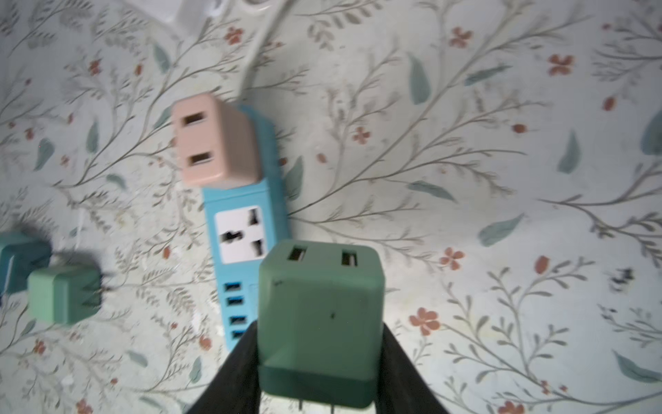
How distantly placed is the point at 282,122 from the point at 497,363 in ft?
0.726

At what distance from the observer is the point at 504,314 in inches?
6.16

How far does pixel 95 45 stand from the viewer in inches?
8.28

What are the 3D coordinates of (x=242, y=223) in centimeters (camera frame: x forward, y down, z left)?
(15.8, 1.4, 5.2)

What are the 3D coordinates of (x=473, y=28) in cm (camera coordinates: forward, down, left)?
(15.5, -10.8, -10.4)

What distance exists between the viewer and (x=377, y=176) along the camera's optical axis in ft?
0.555

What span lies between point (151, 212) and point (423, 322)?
23.7cm

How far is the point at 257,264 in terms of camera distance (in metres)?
0.156

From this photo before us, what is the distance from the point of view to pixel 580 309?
0.486 ft

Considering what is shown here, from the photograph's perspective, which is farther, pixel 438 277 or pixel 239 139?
pixel 438 277

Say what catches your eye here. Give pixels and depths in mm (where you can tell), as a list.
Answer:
- light green cube plug (62,293): 193 mm
- bright blue plastic power strip (247,222): 157 mm
- teal cube plug (18,257)
- dark green cube-shaped plug (319,304): 68 mm
- floral-patterned worktop (501,179): 154 mm
- pale pink two-slot adapter (215,140): 110 mm

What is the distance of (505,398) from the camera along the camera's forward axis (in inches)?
6.22

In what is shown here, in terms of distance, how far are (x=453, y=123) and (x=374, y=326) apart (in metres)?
0.145

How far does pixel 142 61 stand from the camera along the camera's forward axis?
202mm

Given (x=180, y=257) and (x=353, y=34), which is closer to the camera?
(x=353, y=34)

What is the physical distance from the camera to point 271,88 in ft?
0.595

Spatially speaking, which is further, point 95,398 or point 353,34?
point 95,398

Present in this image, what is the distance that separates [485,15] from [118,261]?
1.128 ft
